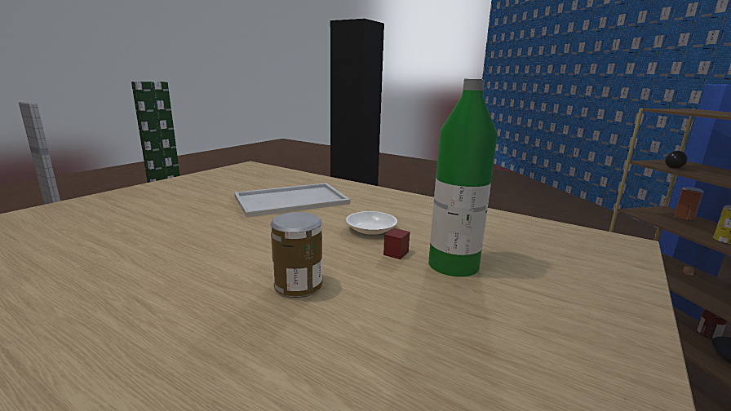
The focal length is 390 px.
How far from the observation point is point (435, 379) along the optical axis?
1.380ft

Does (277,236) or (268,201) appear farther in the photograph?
(268,201)

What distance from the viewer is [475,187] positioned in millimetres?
590

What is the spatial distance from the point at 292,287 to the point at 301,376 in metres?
0.16

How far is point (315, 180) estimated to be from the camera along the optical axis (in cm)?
118.8

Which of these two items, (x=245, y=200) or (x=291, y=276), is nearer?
(x=291, y=276)

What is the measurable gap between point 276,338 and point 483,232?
36.3 cm

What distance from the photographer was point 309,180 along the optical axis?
1.19 m

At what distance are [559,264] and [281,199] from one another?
650mm

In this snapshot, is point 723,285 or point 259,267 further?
point 723,285

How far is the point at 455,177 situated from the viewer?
1.937 ft

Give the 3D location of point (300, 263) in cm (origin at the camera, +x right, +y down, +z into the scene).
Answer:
(-9.2, 8.2, 54.5)

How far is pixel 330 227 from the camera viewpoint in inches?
32.71

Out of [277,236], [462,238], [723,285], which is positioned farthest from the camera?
[723,285]

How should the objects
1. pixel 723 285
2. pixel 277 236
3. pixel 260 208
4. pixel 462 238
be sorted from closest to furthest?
pixel 277 236, pixel 462 238, pixel 260 208, pixel 723 285

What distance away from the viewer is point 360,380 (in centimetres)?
41.7

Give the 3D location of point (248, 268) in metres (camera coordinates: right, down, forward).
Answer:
(-0.196, 0.106, 0.646)

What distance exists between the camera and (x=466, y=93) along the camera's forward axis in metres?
0.58

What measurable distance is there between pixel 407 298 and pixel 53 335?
456 millimetres

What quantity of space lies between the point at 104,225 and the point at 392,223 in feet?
1.98

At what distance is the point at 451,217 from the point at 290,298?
0.905 feet

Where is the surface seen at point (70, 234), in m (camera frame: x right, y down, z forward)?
(-0.579, 0.057, 0.758)

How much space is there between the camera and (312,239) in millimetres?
544
